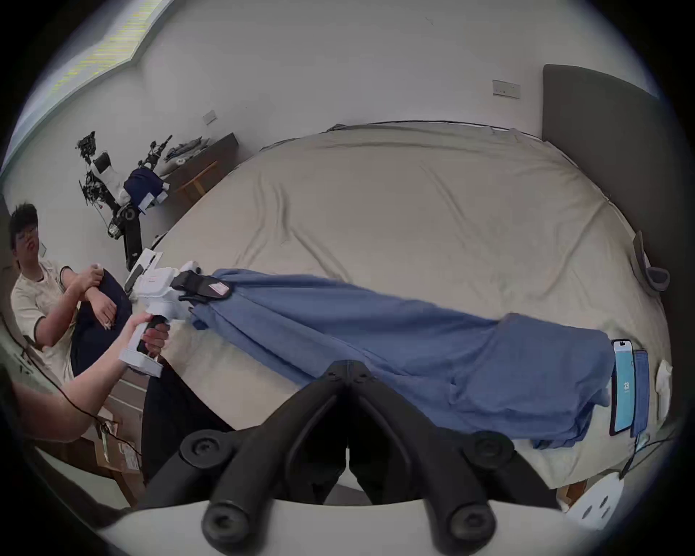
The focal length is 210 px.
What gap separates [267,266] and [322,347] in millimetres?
246

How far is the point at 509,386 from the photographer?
167 mm

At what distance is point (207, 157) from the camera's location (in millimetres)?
1167

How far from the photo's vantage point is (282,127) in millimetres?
1234

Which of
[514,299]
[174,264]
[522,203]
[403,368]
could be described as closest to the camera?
[403,368]

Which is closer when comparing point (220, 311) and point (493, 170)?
point (220, 311)

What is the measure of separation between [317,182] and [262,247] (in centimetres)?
30.0

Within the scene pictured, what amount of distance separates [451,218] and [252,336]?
16.17 inches

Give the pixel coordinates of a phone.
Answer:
(622, 388)

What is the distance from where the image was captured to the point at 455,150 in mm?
584

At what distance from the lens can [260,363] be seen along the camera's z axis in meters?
0.27

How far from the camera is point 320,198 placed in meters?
0.54

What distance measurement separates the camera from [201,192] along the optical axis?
1198 mm

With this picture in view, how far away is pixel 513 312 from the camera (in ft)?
0.74

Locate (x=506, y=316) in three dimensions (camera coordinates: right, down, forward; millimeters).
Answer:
(218, 53, 226)

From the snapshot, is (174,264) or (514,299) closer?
(514,299)

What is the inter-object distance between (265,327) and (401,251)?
25.0 cm

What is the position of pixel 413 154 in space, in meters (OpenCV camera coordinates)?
(0.227, -0.425, 0.603)
